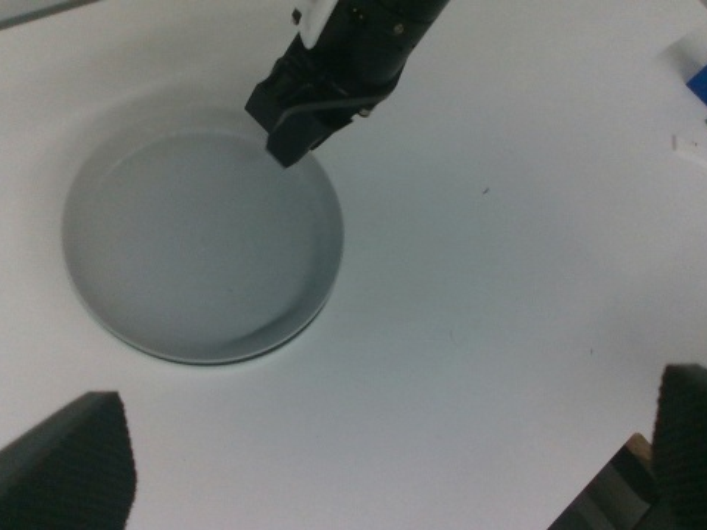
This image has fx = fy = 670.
(1) What's the camera depth reading for the spot at (125, 392), in meters? Roughly is fine.
Solution: The camera is 0.43 metres from the spot at (125, 392).
(2) between the spot at (28, 436) and the spot at (181, 274) which is further from camera
Solution: The spot at (181, 274), I'd say.
(3) When you look at this picture and think about how far things are from the camera, which would you say is nearer, the spot at (464, 492) or the spot at (485, 146)?
Solution: The spot at (464, 492) is closer.
(4) Along the viewing direction, how far away is the spot at (554, 379), in meters? Roughly is fine.
Solution: 0.52 metres.
(5) Tell me if the spot at (435, 342) is nearer to the camera than 1.2 metres. True or false?
Solution: true
(6) what is distance between the spot at (554, 379) and the spot at (125, 392)
Measure in meters. Roughly is fine.
Solution: That's roughly 0.31 metres.
